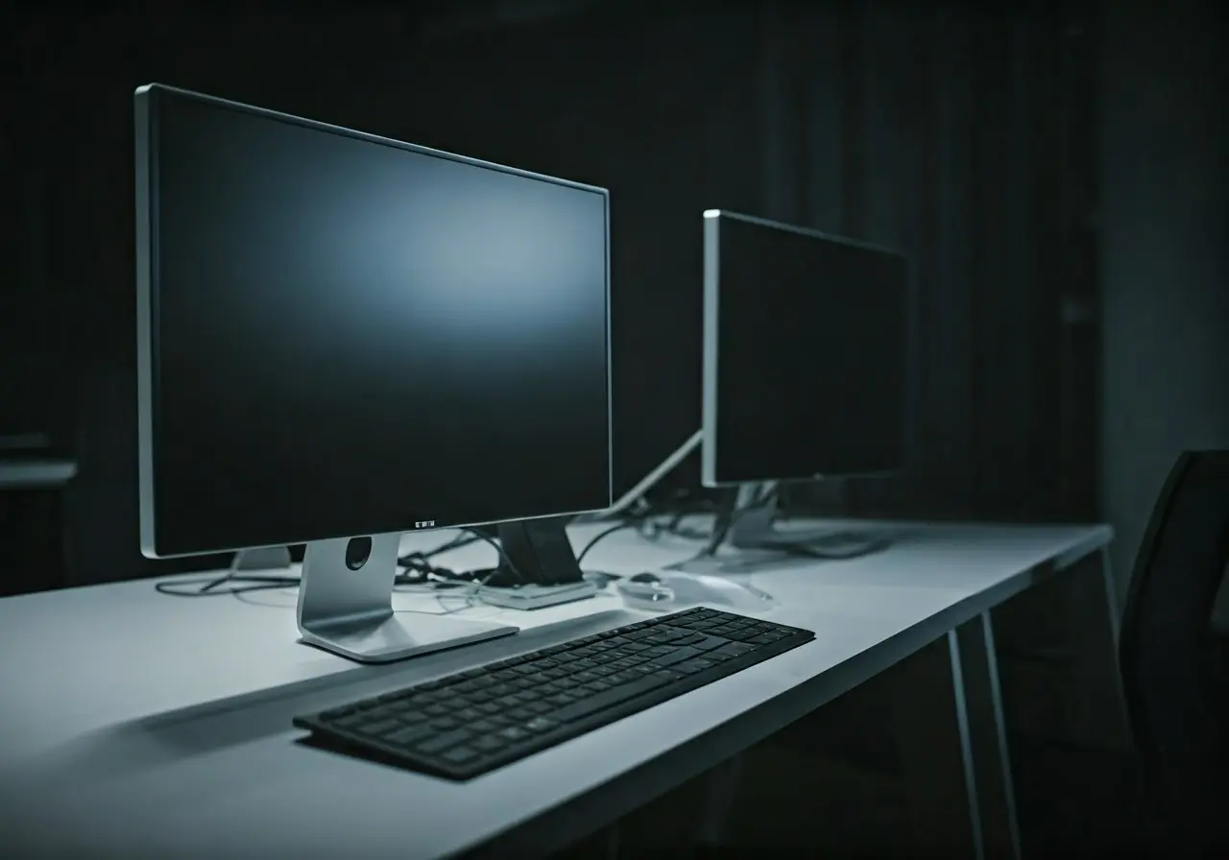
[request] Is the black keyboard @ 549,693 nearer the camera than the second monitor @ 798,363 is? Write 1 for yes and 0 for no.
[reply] 1
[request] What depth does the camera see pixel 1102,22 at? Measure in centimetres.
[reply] 283.4cm
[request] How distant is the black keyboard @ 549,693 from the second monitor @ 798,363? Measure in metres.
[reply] 0.963m
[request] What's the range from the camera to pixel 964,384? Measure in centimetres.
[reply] 287.9cm
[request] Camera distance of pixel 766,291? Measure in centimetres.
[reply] 202.3cm
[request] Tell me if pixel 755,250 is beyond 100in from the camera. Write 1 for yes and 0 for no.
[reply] 0
